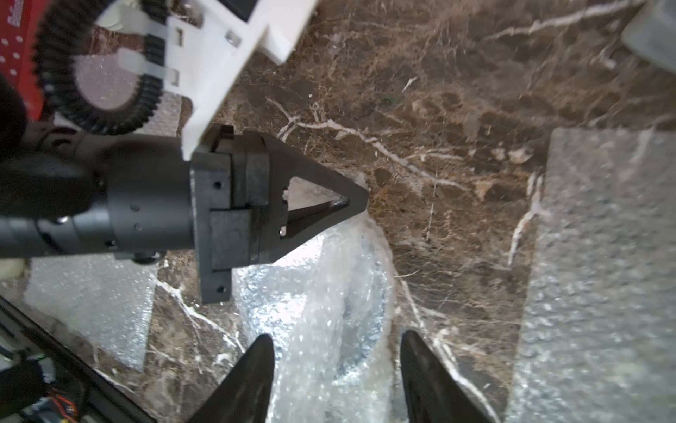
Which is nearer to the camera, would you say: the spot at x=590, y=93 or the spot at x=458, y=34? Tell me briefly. The spot at x=590, y=93, I think.
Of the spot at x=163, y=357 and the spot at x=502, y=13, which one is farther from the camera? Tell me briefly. The spot at x=163, y=357 is farther.
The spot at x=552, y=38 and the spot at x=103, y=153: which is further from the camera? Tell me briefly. I think the spot at x=552, y=38.
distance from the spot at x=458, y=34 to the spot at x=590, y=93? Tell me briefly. ~11.0cm
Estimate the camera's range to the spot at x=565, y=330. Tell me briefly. It's 17.7cm away.
